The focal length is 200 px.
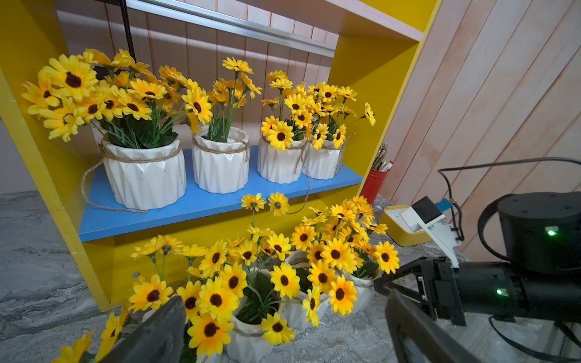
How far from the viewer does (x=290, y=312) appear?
0.270 m

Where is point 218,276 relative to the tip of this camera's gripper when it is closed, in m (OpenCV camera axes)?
(-0.070, 0.038, 0.117)

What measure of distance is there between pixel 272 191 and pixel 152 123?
194 mm

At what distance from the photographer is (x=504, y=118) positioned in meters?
0.512

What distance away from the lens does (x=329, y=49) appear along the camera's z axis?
2.090 feet

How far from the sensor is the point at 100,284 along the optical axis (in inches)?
10.50

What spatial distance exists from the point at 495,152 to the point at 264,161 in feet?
2.006

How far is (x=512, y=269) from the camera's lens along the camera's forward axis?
0.229 meters

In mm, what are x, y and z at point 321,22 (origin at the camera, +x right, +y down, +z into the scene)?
(67, -282, 374)

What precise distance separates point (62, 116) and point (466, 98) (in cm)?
81.8

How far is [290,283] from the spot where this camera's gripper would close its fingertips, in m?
0.154

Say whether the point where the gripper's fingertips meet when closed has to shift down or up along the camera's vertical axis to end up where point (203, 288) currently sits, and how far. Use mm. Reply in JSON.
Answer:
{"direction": "down", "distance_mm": 36}

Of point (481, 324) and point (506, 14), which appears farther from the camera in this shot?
point (506, 14)

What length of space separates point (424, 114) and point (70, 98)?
807mm

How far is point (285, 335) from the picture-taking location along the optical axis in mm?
214

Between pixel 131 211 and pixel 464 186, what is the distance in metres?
0.793

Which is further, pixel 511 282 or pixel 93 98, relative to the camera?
pixel 511 282

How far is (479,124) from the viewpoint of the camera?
1.809 feet

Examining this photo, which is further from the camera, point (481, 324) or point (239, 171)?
point (481, 324)

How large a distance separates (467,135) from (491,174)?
0.115 metres

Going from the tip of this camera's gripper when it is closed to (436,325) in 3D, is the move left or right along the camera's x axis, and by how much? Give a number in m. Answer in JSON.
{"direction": "right", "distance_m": 0.055}

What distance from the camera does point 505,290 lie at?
21.9 centimetres

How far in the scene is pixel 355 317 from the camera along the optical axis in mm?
352

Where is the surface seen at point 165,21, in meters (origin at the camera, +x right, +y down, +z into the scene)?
(-0.257, -0.330, 0.437)

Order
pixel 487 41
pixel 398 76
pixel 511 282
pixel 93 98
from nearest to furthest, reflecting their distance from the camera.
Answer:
pixel 93 98 → pixel 511 282 → pixel 398 76 → pixel 487 41

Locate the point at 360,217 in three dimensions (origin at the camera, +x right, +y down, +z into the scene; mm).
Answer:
(126, 50, 344)

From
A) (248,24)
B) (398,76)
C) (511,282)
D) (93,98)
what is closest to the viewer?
(93,98)
